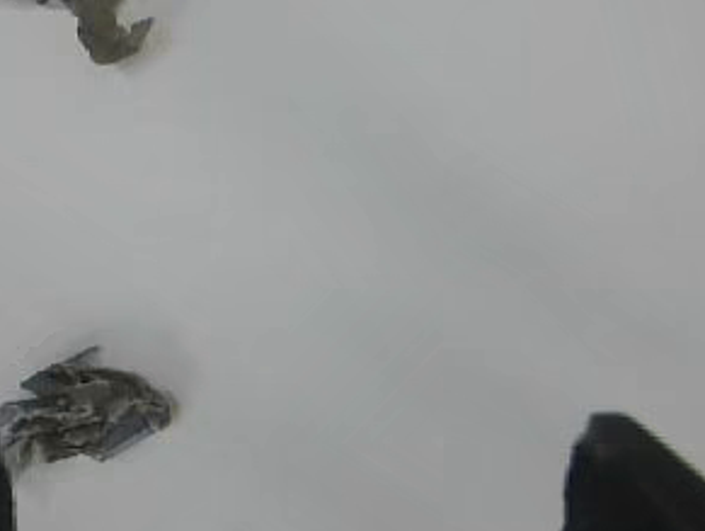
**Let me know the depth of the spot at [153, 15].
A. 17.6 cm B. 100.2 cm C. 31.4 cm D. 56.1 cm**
C. 31.4 cm

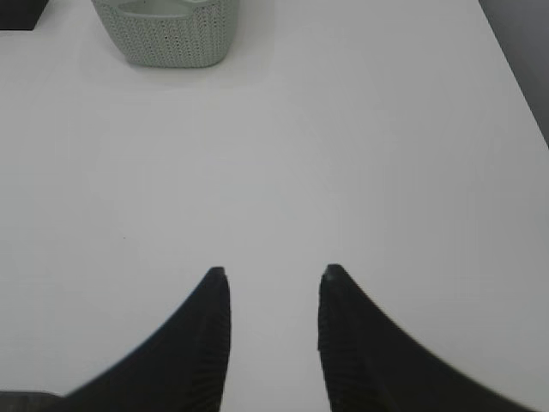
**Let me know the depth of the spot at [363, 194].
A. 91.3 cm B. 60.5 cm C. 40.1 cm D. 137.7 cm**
C. 40.1 cm

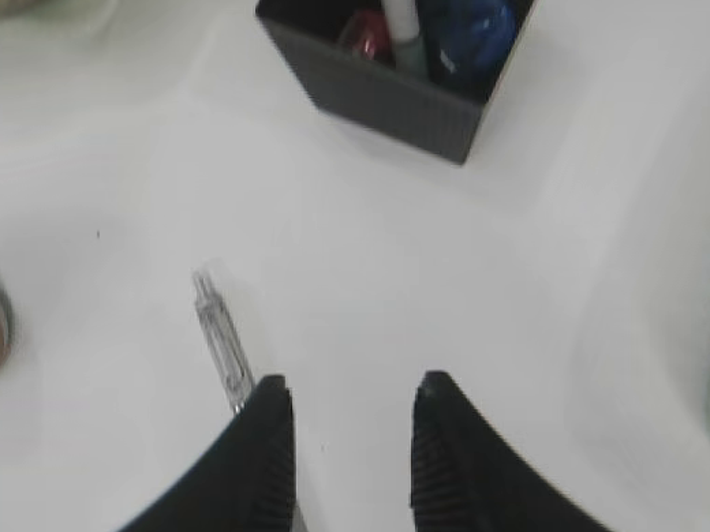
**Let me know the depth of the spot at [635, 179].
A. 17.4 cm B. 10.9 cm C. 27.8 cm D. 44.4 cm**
C. 27.8 cm

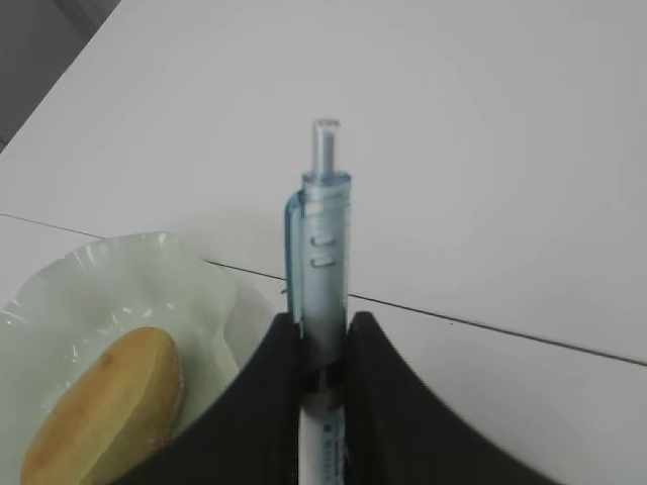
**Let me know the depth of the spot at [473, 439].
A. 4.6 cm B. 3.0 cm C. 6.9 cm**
C. 6.9 cm

